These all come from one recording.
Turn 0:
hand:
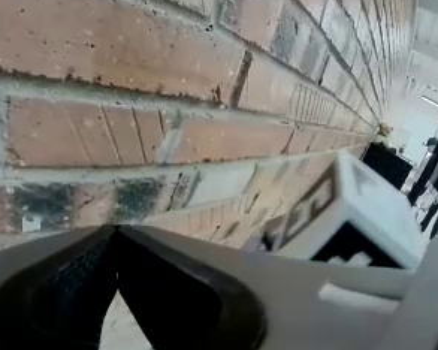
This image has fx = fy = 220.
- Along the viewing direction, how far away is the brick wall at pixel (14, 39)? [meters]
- Roughly 0.060m.
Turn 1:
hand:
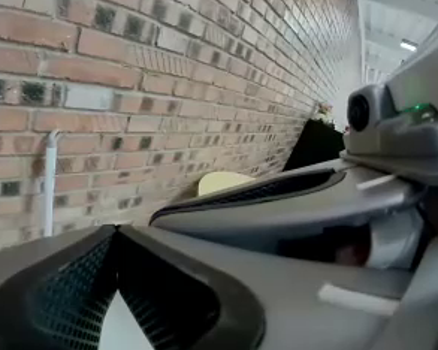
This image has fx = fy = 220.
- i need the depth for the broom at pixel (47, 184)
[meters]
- Roughly 0.400m.
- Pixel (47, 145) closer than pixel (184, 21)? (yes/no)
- Yes.
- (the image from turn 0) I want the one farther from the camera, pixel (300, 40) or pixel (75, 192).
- Pixel (300, 40).
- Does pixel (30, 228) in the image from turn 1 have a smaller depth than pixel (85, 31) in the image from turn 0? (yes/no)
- No.
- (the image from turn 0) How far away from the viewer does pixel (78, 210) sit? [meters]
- Roughly 0.154m.
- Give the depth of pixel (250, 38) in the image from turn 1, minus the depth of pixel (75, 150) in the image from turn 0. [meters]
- 0.674m.
